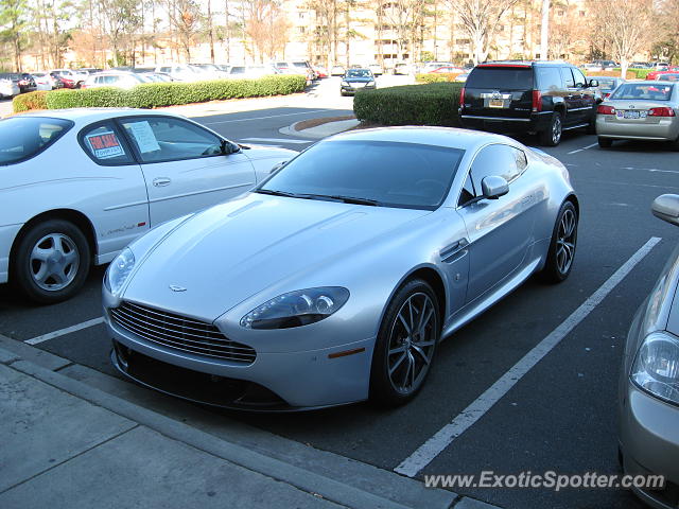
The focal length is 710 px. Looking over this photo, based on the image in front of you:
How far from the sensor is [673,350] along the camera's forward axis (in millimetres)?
2744

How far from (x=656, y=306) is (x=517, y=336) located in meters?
2.02

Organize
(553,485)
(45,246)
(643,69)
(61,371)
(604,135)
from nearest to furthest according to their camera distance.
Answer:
(553,485)
(61,371)
(45,246)
(604,135)
(643,69)

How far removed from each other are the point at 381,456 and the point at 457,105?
15.8m

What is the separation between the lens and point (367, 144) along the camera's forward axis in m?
5.27

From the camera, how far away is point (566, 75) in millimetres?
16453

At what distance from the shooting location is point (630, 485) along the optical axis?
2.77 metres

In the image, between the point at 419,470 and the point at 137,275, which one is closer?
the point at 419,470

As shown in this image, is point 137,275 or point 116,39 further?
point 116,39

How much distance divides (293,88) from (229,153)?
32890 millimetres

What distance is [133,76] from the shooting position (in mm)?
33250

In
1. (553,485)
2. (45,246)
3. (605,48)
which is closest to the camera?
(553,485)

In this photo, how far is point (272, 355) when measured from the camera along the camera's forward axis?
3.46 m

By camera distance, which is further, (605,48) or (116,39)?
(605,48)

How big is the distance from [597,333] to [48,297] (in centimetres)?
422

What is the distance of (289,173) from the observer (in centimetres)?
532

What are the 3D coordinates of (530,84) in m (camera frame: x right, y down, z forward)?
(4.07, -3.62, 15.07)

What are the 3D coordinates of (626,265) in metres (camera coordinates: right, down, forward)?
(2.72, 0.11, 6.71)

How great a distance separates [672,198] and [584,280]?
8.33 ft

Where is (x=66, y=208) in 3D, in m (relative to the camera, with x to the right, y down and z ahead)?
(-2.18, -0.37, 5.65)

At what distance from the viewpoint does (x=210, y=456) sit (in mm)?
3352

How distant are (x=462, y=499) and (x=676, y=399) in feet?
3.29

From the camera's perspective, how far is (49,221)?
18.4 feet
